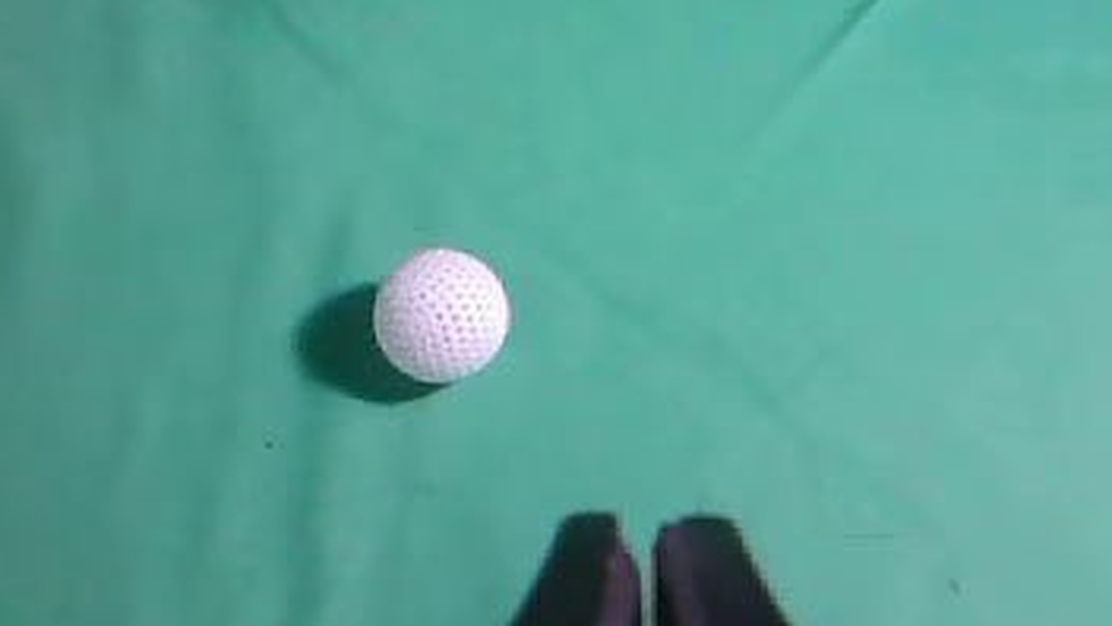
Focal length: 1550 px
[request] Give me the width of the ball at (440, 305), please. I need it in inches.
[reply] roughly 1.6 in
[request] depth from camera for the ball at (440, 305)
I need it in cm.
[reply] roughly 45.3 cm
